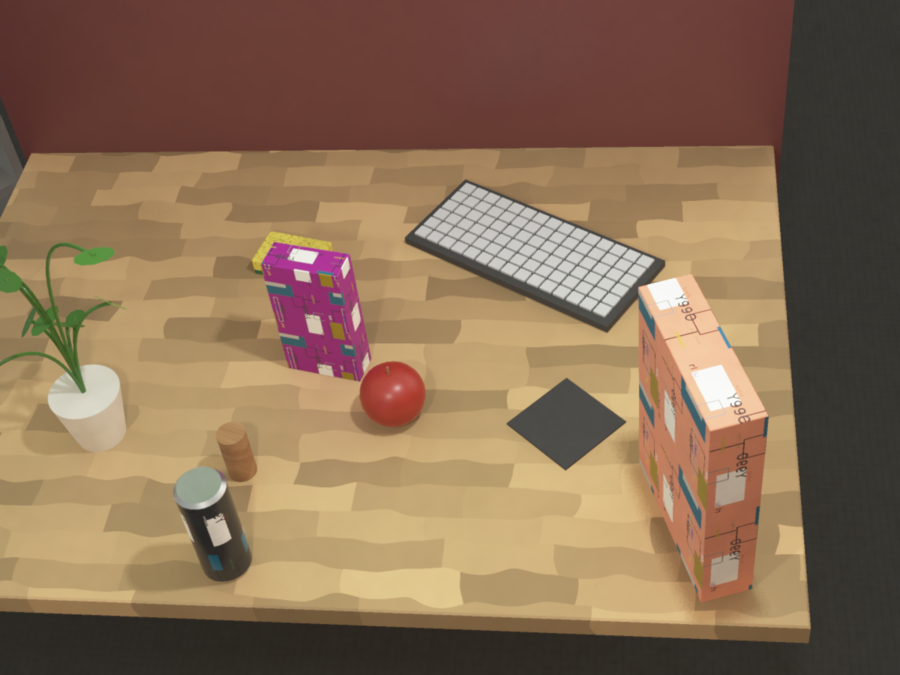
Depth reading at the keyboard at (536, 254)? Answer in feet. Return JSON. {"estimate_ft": 5.7}
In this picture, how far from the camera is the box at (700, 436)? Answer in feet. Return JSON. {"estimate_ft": 4.1}
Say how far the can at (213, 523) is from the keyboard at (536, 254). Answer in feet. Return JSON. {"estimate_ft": 1.8}
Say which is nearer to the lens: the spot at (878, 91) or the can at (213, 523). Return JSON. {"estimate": "can at (213, 523)"}
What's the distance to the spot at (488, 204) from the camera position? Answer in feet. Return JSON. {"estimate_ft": 5.9}
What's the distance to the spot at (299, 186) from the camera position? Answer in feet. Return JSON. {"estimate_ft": 6.2}
